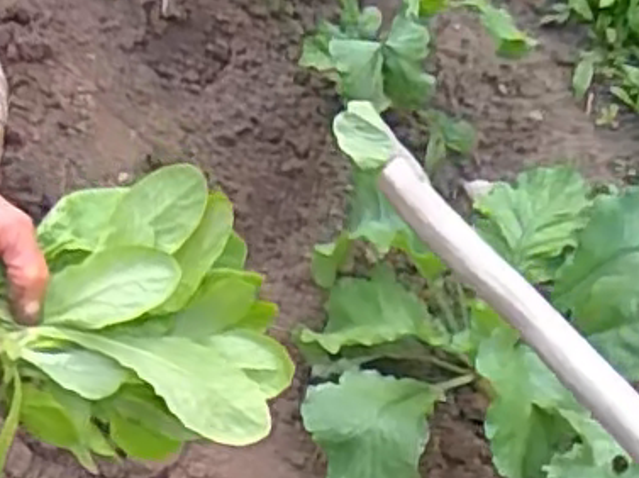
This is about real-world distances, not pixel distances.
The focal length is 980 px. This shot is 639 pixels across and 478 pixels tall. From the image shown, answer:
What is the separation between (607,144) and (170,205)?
2.684 ft

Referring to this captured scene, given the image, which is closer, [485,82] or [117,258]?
[117,258]

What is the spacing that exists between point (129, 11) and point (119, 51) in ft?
0.202

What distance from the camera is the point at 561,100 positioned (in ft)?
4.124

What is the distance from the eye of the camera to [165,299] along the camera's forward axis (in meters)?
0.505

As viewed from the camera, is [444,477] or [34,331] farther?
[444,477]

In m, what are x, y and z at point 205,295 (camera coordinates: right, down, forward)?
(-0.062, 0.031, 0.534)

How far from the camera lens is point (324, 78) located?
132.1cm

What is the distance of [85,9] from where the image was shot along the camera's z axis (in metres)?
1.356

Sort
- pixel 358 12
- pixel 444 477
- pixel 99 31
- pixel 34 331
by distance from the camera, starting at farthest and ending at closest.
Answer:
pixel 99 31 > pixel 358 12 > pixel 444 477 > pixel 34 331

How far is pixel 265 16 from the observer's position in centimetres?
136.7

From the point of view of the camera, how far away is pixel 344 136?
1.069 m

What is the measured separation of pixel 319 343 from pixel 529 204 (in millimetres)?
291

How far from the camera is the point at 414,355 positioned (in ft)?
3.438

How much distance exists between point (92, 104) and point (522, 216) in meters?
0.584

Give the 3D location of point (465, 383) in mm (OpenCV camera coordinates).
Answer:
(159, 158, 1073)

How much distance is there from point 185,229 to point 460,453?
1.965 feet

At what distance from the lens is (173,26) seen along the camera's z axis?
4.463 feet

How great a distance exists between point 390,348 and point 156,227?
0.548 metres

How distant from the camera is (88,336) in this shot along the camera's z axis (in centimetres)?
51.2

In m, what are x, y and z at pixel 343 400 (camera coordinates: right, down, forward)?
(0.022, 0.153, 0.927)

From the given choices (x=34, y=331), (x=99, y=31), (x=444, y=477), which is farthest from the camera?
(x=99, y=31)
